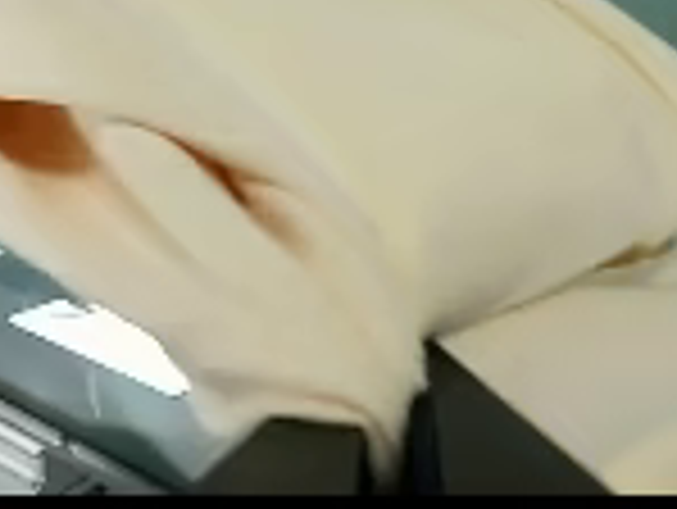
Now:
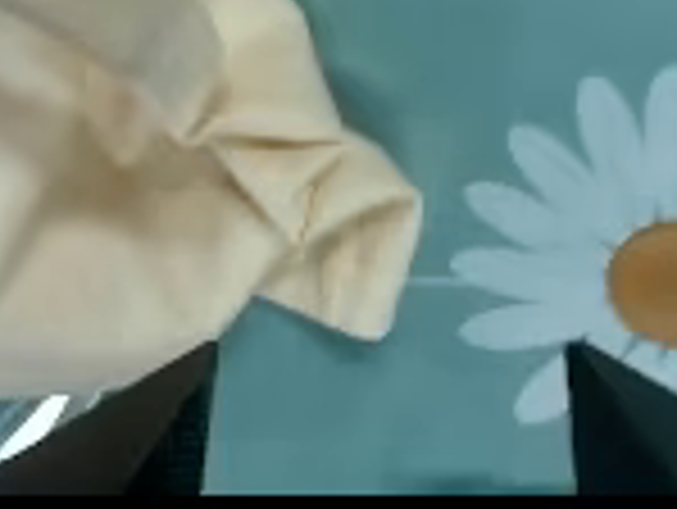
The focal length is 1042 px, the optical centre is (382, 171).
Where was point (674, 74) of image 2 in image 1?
out of view
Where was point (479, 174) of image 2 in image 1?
out of view
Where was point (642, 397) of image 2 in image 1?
on the gripper
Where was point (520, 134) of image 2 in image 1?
out of view
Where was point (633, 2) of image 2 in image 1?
out of view
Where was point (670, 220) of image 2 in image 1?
out of view
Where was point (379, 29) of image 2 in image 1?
out of view
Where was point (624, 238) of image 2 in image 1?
out of view
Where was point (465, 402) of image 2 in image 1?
out of view
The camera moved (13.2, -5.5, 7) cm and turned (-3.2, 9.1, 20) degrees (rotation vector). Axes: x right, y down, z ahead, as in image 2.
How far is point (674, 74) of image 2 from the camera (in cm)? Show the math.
Same point in image 1: out of view, so can't triangulate
Estimated depth ≈ 25.7 cm
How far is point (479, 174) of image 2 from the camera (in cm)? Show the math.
Same point in image 1: out of view, so can't triangulate
Estimated depth ≈ 27.4 cm
